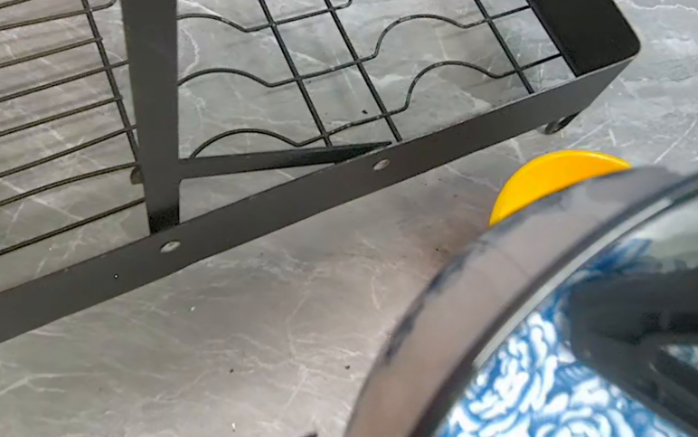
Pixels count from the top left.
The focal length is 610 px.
Input: Depth of the point at (x=495, y=178) from the viewer? Reply in plain English.
Output: Around 13.8 inches.
Input: Give me the depth of the point at (x=666, y=28). Reply in plain English.
Output: Estimated at 16.5 inches.
Input: What's the extra depth of the point at (x=10, y=44) beyond the point at (x=508, y=418)? Reply in plain English.
Output: Around 7.3 inches, I think.
Input: dist the point at (x=631, y=358) to the point at (x=508, y=418)? Reply in plain English.
Output: About 1.1 inches, straight-line.
Input: What's the camera's distance to the point at (x=11, y=271)? Reply in plain English.
Output: It's 11.2 inches away.
Input: From where the camera stands, is the point at (x=631, y=358) or the point at (x=352, y=77) closer? Reply in plain English.
Output: The point at (x=631, y=358), I think.
